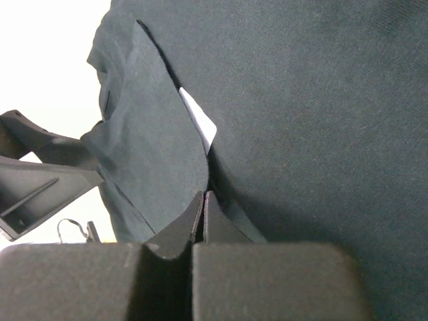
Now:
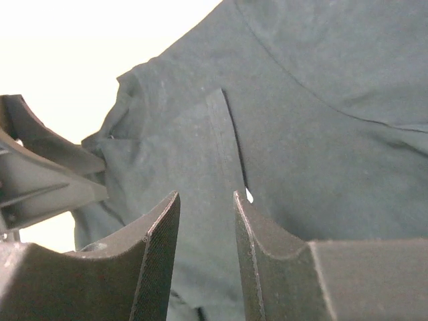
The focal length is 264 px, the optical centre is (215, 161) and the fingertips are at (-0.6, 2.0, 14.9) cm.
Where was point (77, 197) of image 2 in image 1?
[74, 188]
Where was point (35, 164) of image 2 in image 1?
[20, 169]
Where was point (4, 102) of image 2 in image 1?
[2, 122]
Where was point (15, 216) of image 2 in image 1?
[22, 220]
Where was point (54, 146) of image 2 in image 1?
[59, 147]
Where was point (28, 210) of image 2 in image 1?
[34, 212]
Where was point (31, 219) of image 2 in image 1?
[40, 219]
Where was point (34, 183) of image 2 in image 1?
[27, 186]
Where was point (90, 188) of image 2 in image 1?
[81, 176]
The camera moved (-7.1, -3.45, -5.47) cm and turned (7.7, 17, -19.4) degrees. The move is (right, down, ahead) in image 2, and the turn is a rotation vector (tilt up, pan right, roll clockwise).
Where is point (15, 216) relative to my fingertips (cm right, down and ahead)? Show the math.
In image 1: (22, 220)
Lens distortion: small
Without the rotation = (22, 220) rotated by (-7.7, -17, 19.4) degrees = (-167, 174)
Parallax in x = -167 - 15 = -182 px
Pixels from centre = -167 - 215 = -382 px
Depth = (focal length * move right - pixels from centre * move ahead) / parallax = (264 * (-7.1) - (-382) * (-5.47)) / (-182) = (-1874.4 - 2089.54) / (-182) = -3963.94 / (-182) = 21.8 cm
Right of the camera ≈ -16.9 cm
Down from the camera ≈ 4.6 cm
From the fingertips = (right, down, depth) - fingertips = (-16.9, 4.6, 21.8) - (-0.6, 2.0, 14.9) = (-16.3, 2.6, 6.9) cm
Is that point where the fingertips would close? no
